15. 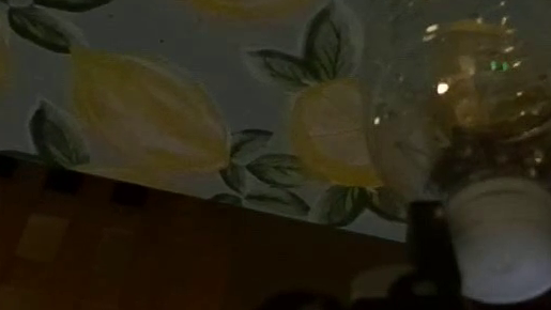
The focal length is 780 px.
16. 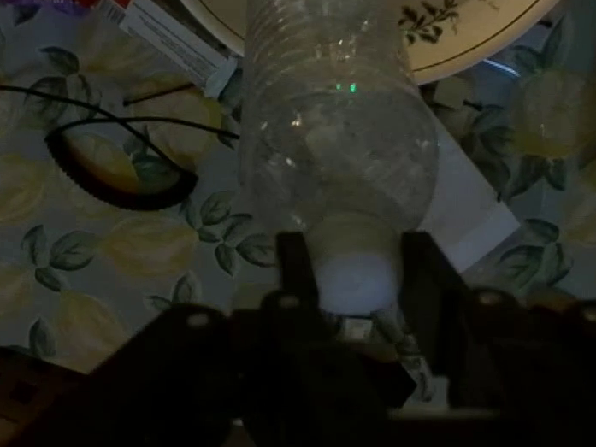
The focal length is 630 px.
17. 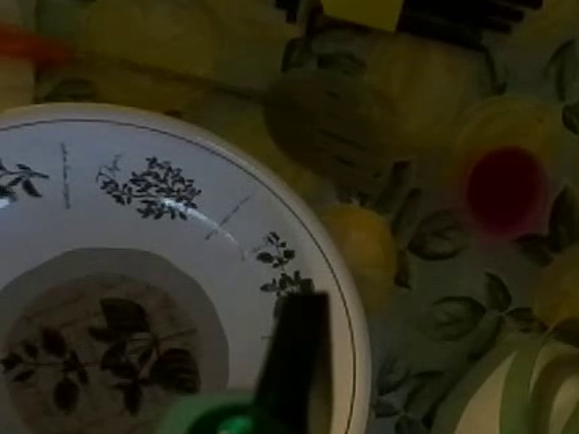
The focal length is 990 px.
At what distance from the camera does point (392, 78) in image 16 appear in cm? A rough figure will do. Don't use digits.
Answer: Twenty centimetres.
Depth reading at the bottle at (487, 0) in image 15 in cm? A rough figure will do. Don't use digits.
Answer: Nineteen centimetres.
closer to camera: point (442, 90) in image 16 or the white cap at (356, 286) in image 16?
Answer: The white cap at (356, 286) in image 16.
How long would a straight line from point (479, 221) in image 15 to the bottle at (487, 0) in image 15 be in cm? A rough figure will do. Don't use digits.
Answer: Six centimetres.
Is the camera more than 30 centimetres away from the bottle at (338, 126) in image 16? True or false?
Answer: False.
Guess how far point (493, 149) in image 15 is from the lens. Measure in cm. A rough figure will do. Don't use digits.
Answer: Seventeen centimetres.
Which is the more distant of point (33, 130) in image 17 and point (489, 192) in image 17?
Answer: Point (489, 192) in image 17.
